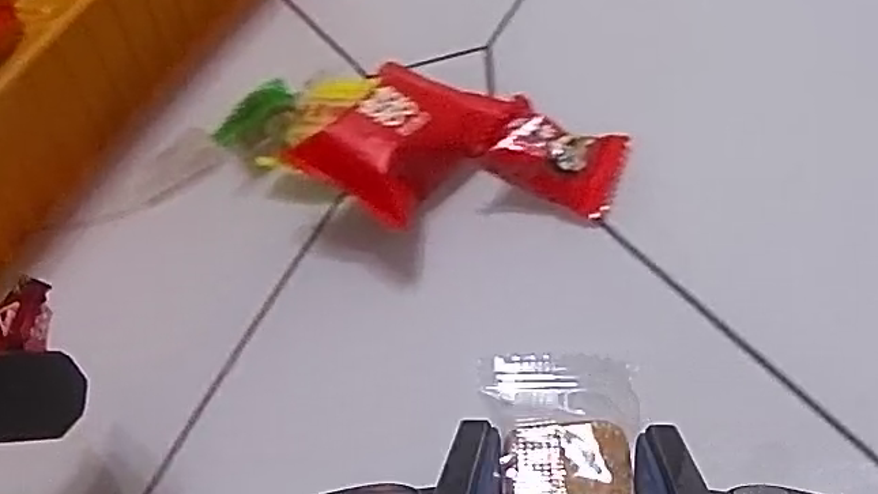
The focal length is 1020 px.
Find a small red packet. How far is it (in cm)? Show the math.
Location: (550, 163)
Edges: (498, 136), (617, 182)
Apparent size = sqrt((617 - 498)^2 + (182 - 136)^2) = 128 px
True size ≈ 3.6 cm
Distance from the camera = focal length * true size / apparent size = 1020 * 3.6 / 128 = 28.7 cm
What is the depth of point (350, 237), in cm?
30.9
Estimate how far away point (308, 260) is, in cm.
30.7
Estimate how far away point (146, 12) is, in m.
0.36
